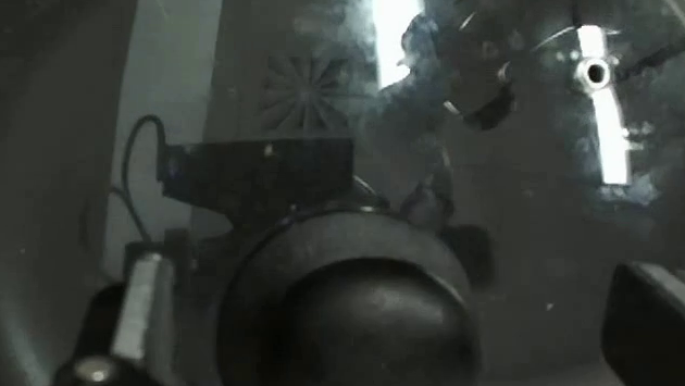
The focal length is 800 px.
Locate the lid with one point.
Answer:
(16,89)

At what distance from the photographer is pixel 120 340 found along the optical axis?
0.406 feet

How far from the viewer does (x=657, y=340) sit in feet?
0.499

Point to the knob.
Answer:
[374,345]

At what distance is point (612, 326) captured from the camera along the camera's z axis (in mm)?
168

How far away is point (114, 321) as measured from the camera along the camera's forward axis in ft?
0.431

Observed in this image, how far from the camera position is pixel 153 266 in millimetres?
146

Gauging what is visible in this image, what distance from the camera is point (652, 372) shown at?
0.501 feet

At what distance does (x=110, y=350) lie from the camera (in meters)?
0.121
